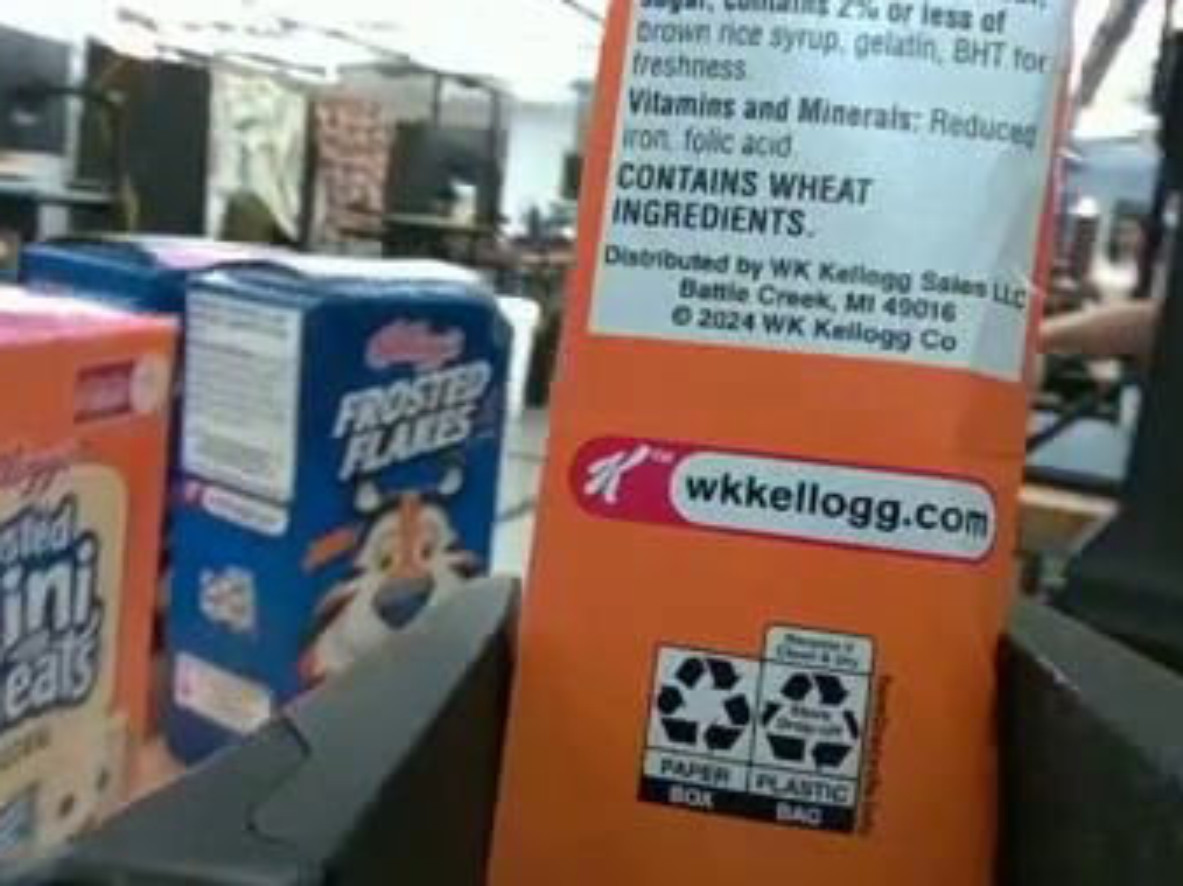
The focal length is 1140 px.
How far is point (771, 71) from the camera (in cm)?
9.2
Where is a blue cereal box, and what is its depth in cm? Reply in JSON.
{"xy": [341, 365], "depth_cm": 24.9}
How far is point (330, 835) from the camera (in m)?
0.064
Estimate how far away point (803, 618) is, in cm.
8.9
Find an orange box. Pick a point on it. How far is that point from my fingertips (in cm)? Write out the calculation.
Where the fingertips would meet: pixel (745, 632), depth ≈ 11.0 cm
Orange box: pixel (747, 824), depth ≈ 8.9 cm
Ahead = object depth - fingertip depth = 8.9 - 11.0 = -2.1 cm
Right of the fingertips ≈ -0.2 cm
Down from the fingertips ≈ 1.2 cm
Straight-line distance = sqrt(ahead^2 + right^2 + down^2) = sqrt((-2.1)^2 + (-0.2)^2 + 1.2^2) = 2.4 cm
